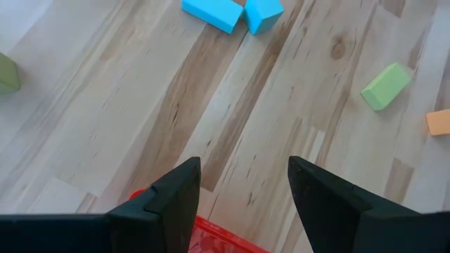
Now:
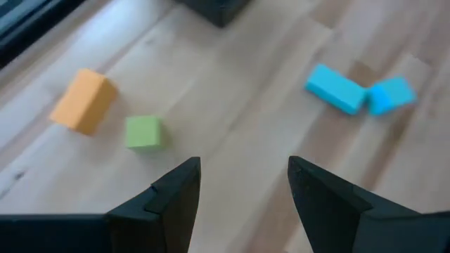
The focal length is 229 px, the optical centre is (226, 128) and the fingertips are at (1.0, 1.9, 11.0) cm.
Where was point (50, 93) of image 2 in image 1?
out of view
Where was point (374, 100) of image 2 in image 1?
[249, 16]
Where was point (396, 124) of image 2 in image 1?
[273, 40]
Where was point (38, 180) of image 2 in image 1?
out of view
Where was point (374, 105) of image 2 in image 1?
[250, 22]
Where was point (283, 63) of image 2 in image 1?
out of view
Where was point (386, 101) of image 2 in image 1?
[259, 16]
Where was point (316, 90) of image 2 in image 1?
[192, 10]
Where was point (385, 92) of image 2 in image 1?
[257, 6]
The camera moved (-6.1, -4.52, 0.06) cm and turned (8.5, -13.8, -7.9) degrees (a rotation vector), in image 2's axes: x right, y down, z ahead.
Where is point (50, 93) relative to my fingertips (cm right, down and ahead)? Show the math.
Match in image 1: out of view, so can't triangulate
Depth: about 25.2 cm
Right of the camera: about -19.7 cm
Down from the camera: about -3.9 cm
From the fingertips = (right, down, depth) - fingertips = (-19.7, -3.9, 25.2) - (1.0, 1.9, 11.0) = (-20.7, -5.8, 14.2) cm
Is that point where the fingertips would close? no
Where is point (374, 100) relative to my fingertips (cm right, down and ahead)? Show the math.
Match in image 1: (249, 16)
Lens distortion: small
With the camera's turn undone = (249, 16) rotated by (-8.5, 13.8, 7.9) degrees = (317, 58)
Disparity in x = 317 - 374 = -57 px
Pixels from centre = 317 - 226 = 91 px
Depth = (focal length * move right - pixels from centre * move ahead) / disparity = (229 * (-6.1) - 91 * 0.06) / (-57) = (-1396.9 - 5.46) / (-57) = -1402.36 / (-57) = 24.6 cm
Right of the camera: about 16.0 cm
Down from the camera: about -3.1 cm
From the fingertips = (right, down, depth) - fingertips = (16.0, -3.1, 24.6) - (1.0, 1.9, 11.0) = (15.0, -5.0, 13.6) cm
Is that point where the fingertips would close? no
